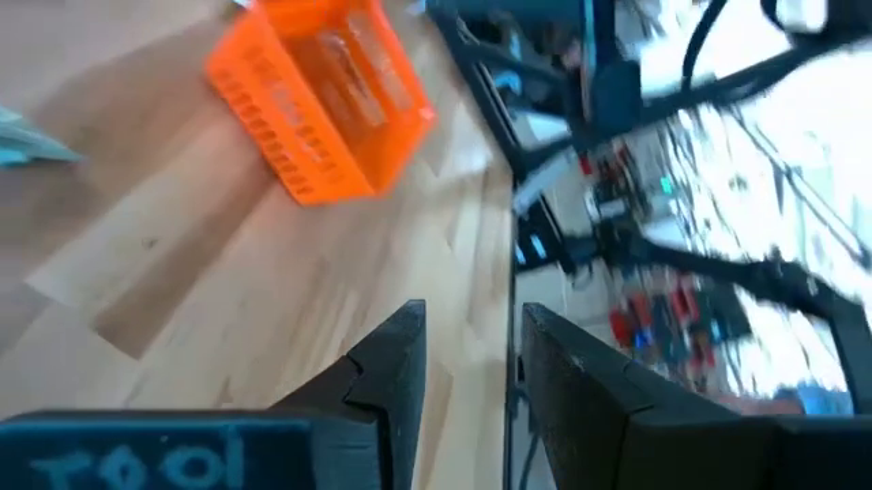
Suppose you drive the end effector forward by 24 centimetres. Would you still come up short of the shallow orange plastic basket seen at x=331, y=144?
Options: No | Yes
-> No
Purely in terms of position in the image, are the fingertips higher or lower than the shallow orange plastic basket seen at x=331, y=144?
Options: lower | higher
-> lower
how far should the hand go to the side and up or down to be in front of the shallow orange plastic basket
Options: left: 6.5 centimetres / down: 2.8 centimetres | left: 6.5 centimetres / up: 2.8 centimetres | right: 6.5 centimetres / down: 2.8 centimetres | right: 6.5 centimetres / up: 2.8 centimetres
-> left: 6.5 centimetres / up: 2.8 centimetres
